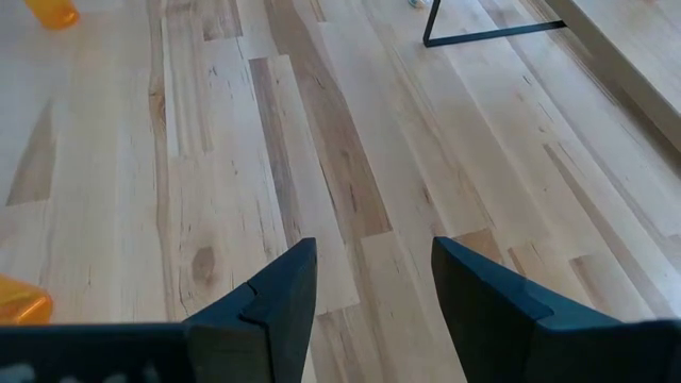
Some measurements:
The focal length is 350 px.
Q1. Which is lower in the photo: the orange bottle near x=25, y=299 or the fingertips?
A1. In the photo, the orange bottle near x=25, y=299 appears lower than the fingertips.

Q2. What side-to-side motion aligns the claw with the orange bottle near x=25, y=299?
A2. 22.8 centimetres left to line up with the orange bottle near x=25, y=299.

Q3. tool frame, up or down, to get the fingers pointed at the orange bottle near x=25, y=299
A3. In the gripper frame, pointing straight at the orange bottle near x=25, y=299 requires the gripper to move down.

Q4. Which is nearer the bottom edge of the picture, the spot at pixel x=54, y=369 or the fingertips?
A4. The spot at pixel x=54, y=369 is closer to the bottom edge than the fingertips.

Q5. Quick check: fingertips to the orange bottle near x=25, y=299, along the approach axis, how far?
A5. Looks like 9.4 centimetres.

